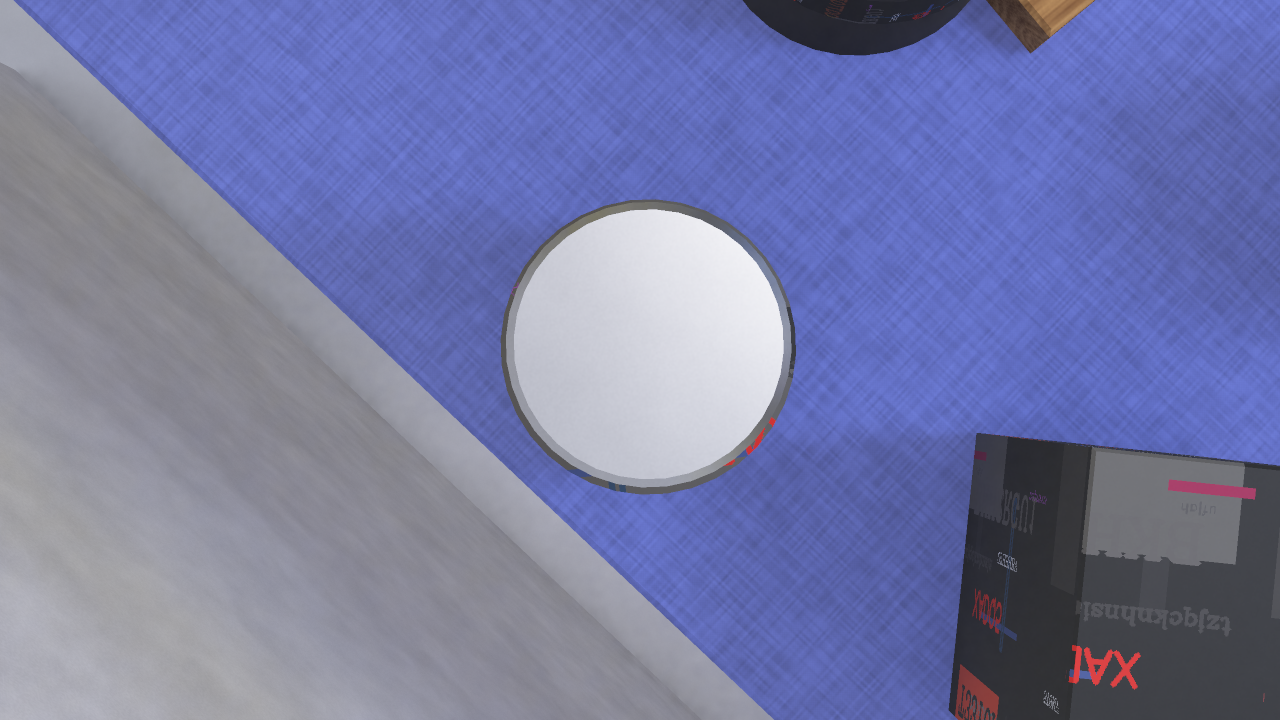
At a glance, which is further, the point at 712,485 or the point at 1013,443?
the point at 712,485

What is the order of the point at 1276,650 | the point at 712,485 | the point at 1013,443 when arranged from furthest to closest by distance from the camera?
1. the point at 712,485
2. the point at 1013,443
3. the point at 1276,650

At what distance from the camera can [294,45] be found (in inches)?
18.19

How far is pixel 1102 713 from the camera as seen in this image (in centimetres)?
33.9

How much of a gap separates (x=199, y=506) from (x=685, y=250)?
0.333 meters

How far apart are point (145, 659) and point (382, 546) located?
37.3cm

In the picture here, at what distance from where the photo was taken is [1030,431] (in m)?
0.460

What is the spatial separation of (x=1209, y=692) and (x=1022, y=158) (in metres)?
0.182

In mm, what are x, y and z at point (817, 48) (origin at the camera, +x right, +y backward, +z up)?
(54, -460, 94)

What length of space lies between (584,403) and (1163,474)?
13.1 centimetres

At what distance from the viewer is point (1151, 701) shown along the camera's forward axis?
339mm

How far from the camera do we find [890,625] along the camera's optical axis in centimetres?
45.8

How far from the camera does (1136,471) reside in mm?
340

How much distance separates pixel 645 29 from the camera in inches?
18.19

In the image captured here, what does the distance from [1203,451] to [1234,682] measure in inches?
5.25

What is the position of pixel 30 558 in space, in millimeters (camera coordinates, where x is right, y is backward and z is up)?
(-175, -439, -57)

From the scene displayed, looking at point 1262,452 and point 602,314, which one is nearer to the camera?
point 602,314

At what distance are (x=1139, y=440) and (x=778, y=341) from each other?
164 mm

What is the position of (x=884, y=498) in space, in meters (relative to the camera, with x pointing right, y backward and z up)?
(0.074, -0.459, -0.042)

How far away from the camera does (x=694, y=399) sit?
0.350m

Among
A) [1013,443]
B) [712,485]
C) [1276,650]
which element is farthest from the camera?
[712,485]

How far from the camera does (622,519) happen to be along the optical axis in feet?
1.506

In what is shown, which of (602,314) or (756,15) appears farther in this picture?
(756,15)
